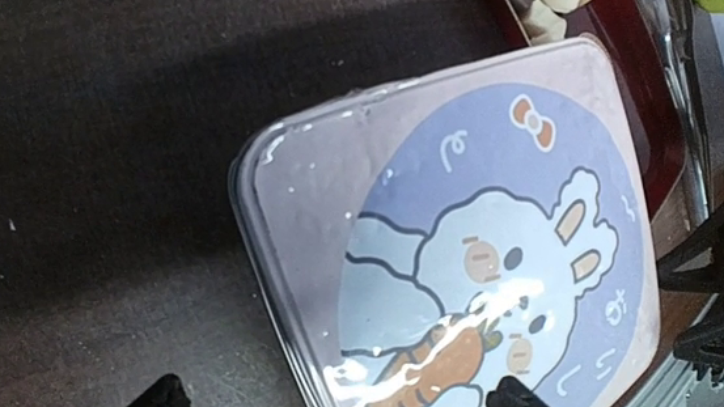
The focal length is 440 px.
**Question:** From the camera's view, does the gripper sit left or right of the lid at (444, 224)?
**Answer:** Left.

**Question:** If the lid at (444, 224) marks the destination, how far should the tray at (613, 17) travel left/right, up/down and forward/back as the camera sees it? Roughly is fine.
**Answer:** 19 cm to the left / 14 cm down / 15 cm back.

